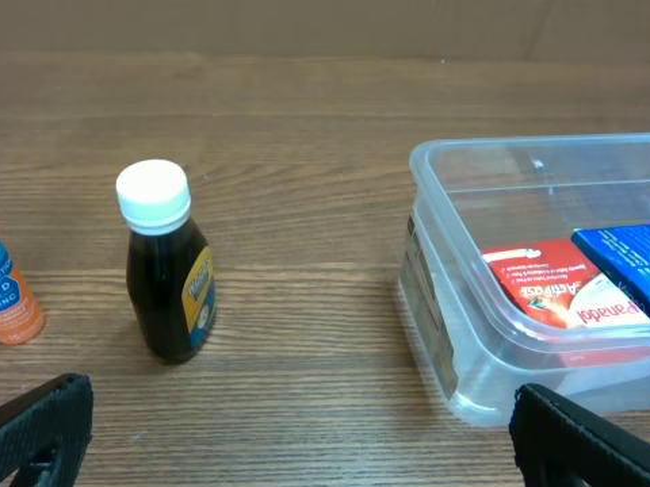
Tell me which way the container at (511,191) should move sideways to be centred in the frame.
left
Can you confirm whether the white cap at (150,181) is wider than 0.6 inches?
yes
Against the white cap at (150,181), is the container at (511,191) farther from or nearer to the camera? Reply farther or closer.
farther
